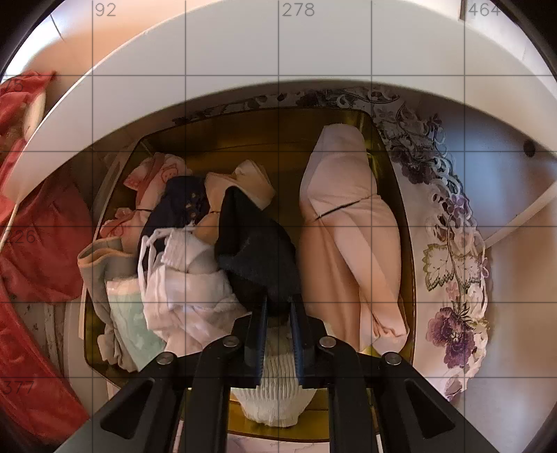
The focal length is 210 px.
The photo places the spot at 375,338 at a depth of 11 cm.
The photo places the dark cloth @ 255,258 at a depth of 10 cm.
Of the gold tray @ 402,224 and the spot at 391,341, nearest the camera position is the spot at 391,341.
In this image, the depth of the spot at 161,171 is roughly 20 cm.
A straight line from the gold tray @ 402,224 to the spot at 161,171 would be 23 cm long.
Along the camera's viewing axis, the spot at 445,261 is 16 cm out.
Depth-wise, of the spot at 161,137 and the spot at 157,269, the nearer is the spot at 157,269.
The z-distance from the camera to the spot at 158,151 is 24 cm.
